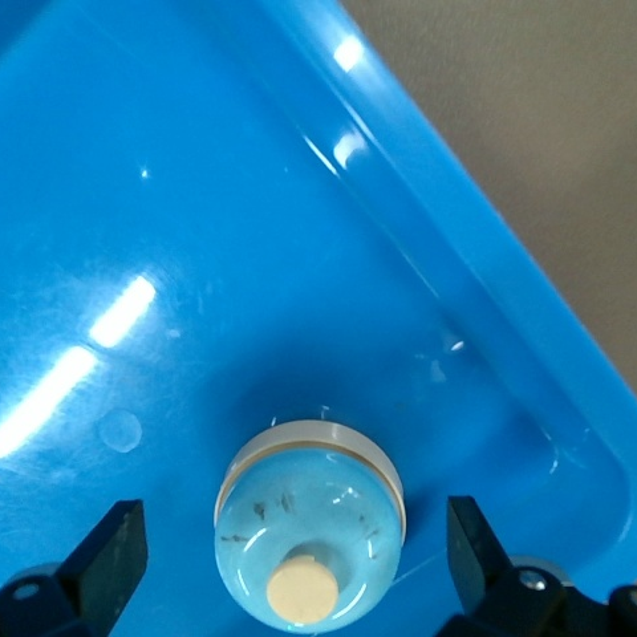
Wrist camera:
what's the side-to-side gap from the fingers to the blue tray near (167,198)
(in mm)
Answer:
39 millimetres to the left
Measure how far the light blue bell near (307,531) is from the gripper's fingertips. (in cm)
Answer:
Approximately 2.5 centimetres
